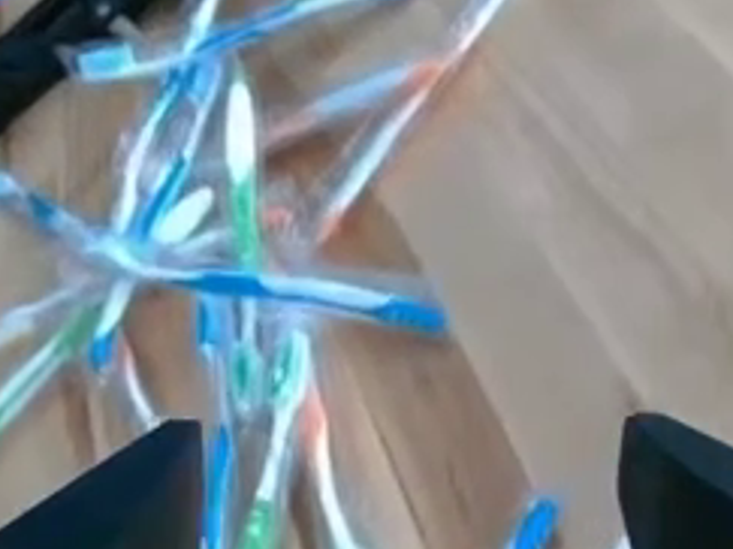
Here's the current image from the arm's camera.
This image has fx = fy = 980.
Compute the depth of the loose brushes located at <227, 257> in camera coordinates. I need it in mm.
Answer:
430 mm.
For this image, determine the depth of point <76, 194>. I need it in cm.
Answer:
55.7 cm.
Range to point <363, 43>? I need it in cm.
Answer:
47.7 cm.
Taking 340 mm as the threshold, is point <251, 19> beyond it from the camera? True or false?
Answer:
True.
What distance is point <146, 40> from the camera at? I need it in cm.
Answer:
59.1 cm.
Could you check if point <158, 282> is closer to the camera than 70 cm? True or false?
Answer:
True.
